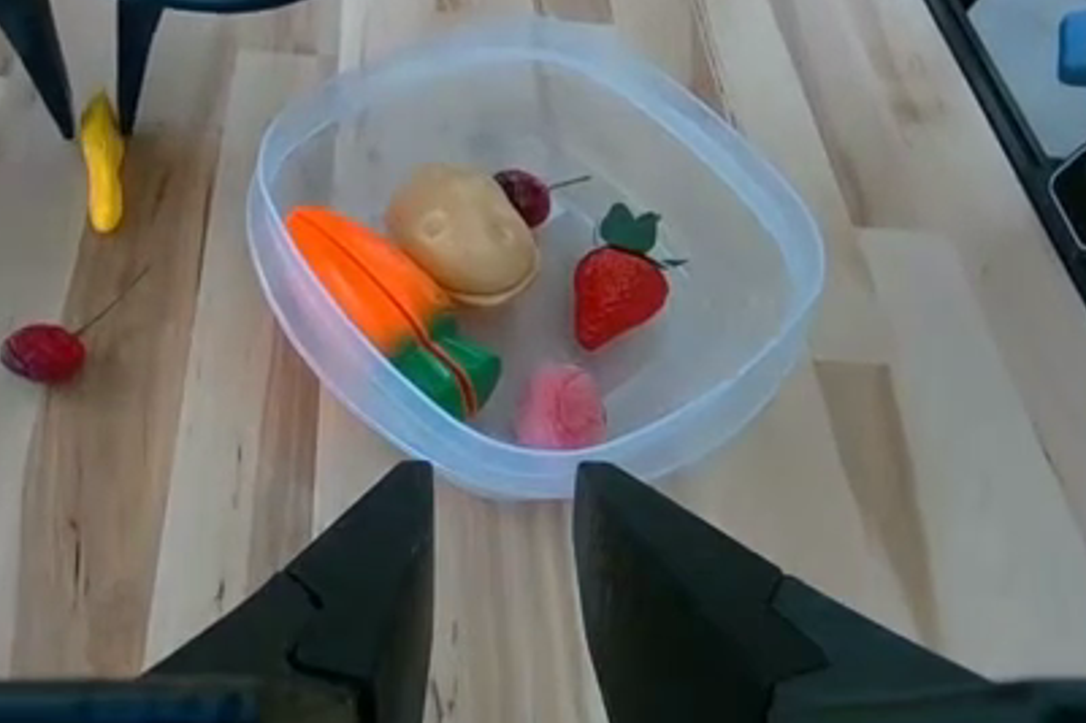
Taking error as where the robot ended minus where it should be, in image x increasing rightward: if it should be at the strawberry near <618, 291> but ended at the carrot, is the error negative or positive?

negative

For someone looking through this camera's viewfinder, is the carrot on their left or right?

left

